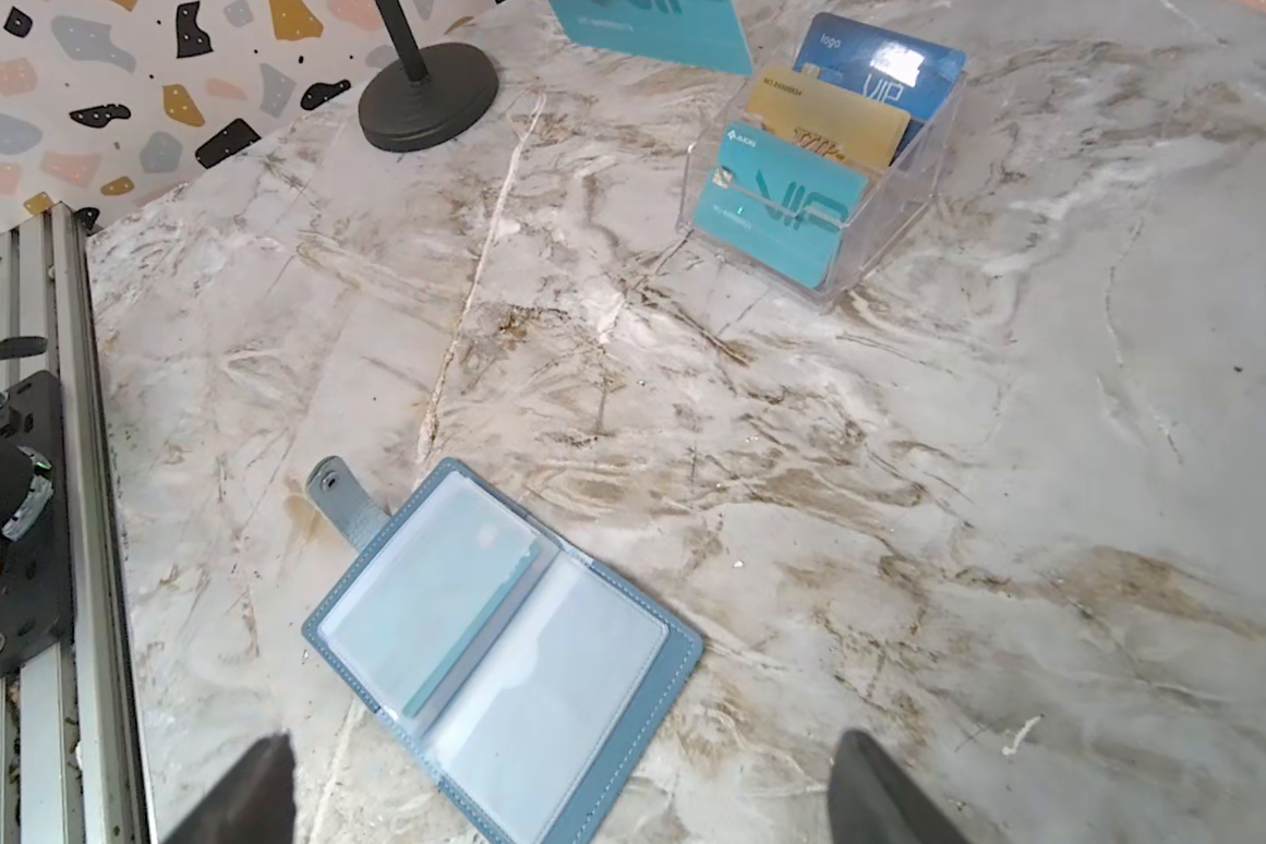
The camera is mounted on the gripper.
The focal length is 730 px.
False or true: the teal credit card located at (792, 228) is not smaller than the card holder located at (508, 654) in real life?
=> false
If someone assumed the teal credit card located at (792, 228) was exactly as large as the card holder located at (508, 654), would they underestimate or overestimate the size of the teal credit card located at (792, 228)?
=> overestimate
